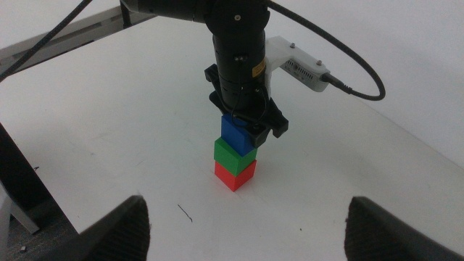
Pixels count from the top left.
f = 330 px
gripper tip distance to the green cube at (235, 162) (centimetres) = 37.5
